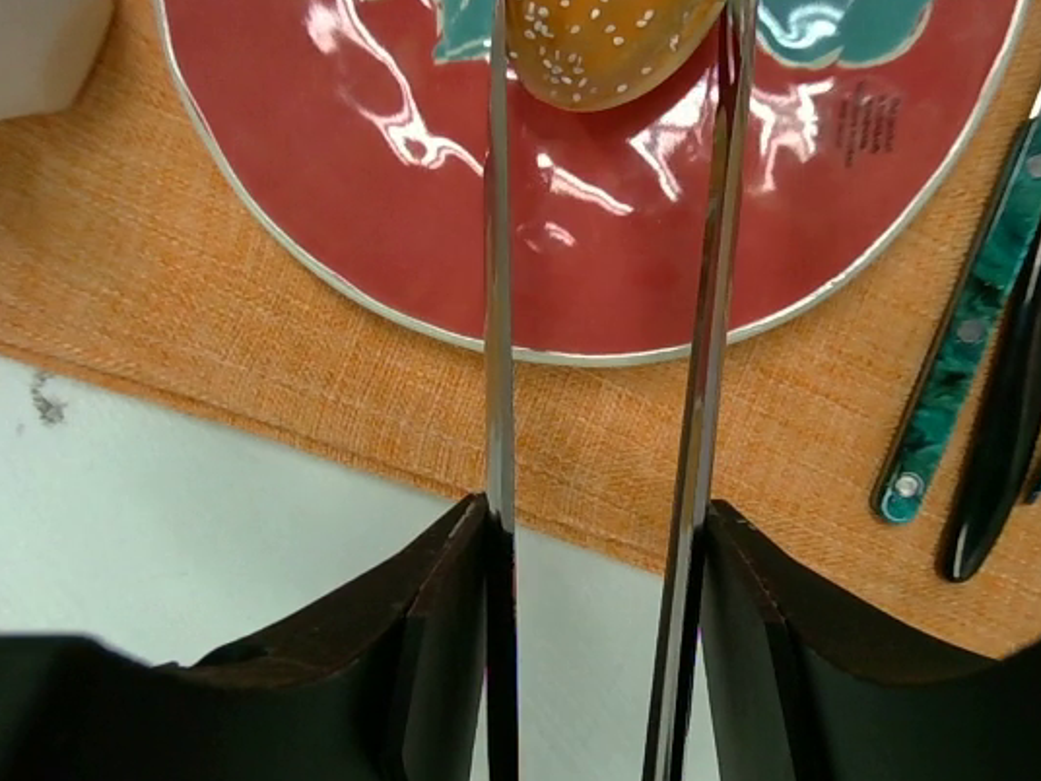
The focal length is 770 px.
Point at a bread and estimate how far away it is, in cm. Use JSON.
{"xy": [603, 16], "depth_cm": 15.2}
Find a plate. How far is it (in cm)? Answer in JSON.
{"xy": [331, 61], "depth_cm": 19.3}
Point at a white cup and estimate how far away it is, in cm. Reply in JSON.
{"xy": [45, 0], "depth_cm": 18.0}
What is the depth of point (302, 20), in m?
0.192
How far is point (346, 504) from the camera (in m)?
0.232
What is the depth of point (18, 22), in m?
0.176
